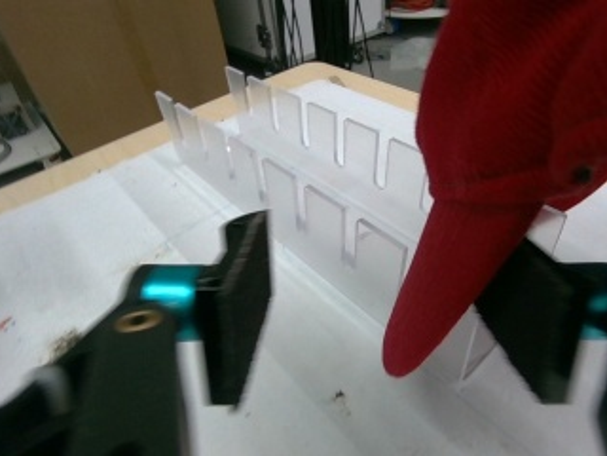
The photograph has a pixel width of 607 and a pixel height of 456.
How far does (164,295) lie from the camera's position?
8.1 cm

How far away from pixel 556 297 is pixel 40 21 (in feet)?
5.527

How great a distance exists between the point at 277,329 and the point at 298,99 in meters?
0.161

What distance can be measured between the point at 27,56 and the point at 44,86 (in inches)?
4.06

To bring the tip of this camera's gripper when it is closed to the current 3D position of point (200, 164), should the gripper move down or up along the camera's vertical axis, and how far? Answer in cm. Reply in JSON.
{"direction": "up", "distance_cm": 5.7}

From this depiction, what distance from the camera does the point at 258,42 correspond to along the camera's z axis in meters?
1.883

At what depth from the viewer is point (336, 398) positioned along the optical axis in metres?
0.195

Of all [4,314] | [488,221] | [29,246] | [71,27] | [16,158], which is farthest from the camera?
[16,158]

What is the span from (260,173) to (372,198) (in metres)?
0.079

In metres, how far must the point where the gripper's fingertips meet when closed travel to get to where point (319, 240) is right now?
0.121

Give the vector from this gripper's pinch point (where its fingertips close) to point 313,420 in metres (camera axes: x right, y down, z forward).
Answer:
(-0.011, 0.082, 0.077)

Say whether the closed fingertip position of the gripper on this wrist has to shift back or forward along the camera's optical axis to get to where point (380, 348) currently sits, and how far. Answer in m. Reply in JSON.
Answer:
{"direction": "forward", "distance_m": 0.100}

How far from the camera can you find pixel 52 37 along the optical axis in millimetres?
1384

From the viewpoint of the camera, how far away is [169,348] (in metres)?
0.062

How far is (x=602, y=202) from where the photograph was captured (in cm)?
27.2

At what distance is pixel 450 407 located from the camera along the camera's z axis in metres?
0.184

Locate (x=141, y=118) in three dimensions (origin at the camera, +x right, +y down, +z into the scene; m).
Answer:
(-0.630, -0.427, 1.645)

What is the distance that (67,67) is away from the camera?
145.1cm

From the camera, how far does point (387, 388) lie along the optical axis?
195 millimetres

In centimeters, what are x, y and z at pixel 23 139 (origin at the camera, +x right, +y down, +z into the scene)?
(-108.4, -34.3, 165.7)

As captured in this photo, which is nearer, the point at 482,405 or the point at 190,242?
the point at 482,405

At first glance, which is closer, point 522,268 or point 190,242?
point 522,268

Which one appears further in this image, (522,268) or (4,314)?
(4,314)

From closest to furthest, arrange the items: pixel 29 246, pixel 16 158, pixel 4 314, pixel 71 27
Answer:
pixel 4 314 → pixel 29 246 → pixel 71 27 → pixel 16 158

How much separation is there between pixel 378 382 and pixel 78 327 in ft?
0.581

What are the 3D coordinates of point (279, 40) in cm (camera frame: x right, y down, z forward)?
(-9.8, -79.1, 174.6)

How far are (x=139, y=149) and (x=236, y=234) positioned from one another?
1.248 ft
